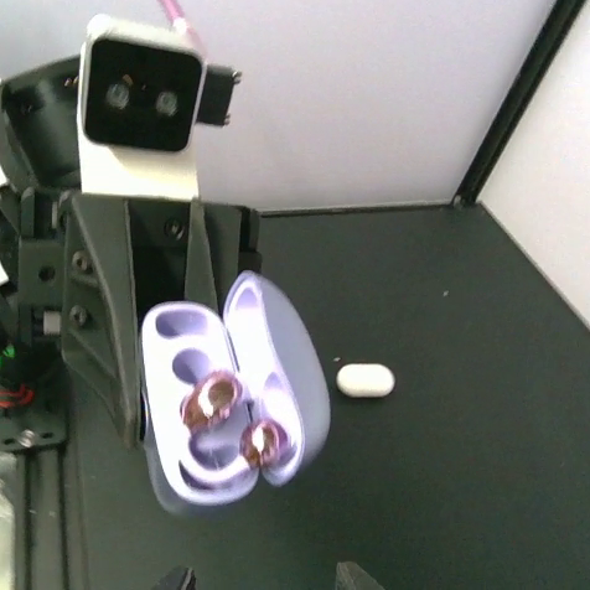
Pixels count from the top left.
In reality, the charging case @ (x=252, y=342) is five centimetres wide.
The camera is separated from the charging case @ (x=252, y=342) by sixteen centimetres.
